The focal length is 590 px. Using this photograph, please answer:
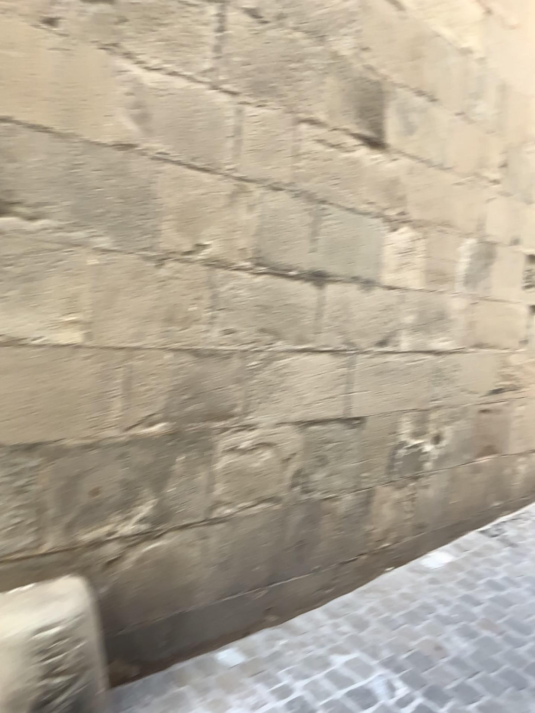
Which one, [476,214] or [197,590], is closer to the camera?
[197,590]

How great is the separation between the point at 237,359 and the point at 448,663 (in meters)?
1.42

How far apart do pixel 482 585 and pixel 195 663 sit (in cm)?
141

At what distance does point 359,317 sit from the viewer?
2.60 metres

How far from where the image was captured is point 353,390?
2.63 m

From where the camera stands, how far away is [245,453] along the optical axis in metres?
2.27

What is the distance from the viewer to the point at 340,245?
8.06 ft

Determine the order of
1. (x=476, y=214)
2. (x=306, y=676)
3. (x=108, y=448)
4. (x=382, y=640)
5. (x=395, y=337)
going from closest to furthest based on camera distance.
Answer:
(x=108, y=448), (x=306, y=676), (x=382, y=640), (x=395, y=337), (x=476, y=214)

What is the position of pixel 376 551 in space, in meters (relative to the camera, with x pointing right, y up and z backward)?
(0.53, -0.97, -2.92)

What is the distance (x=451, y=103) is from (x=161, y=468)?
221cm

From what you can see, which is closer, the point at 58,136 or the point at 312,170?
the point at 58,136

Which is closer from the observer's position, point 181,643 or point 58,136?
point 58,136

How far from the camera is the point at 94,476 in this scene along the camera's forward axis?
190 centimetres

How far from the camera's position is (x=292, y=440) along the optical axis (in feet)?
7.91

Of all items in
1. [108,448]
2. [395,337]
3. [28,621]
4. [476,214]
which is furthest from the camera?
[476,214]

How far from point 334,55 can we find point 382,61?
0.29 m

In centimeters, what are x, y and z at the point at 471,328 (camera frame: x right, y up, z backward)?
(112, 14, -329)

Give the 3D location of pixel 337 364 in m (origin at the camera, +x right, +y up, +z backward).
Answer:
(0.29, -0.04, -2.54)

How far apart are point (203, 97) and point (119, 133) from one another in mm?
339

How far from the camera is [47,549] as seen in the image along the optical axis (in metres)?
1.83

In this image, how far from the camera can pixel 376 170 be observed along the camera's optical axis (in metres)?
2.56

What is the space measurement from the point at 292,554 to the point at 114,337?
124cm

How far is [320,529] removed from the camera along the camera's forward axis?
2598mm
